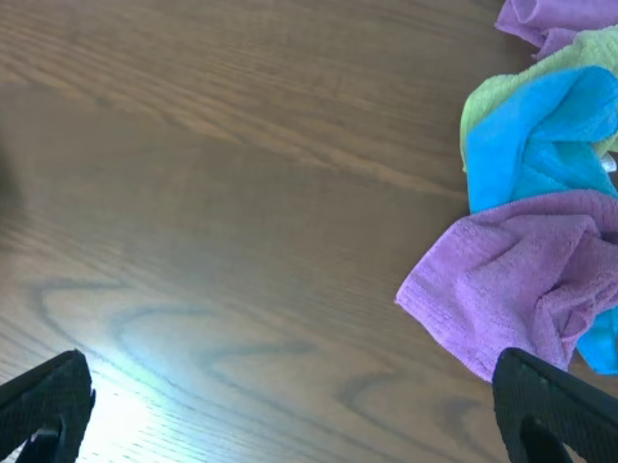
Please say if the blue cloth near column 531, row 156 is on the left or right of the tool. right
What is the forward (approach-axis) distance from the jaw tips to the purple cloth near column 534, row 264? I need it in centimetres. 23.5
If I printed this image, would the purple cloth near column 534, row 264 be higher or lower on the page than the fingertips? higher
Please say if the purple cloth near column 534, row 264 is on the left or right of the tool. right
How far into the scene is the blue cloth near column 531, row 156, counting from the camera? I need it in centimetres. 38.3
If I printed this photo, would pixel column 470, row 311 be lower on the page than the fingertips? no
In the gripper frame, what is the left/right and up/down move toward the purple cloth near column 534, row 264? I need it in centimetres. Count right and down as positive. (20.8, 10.0)
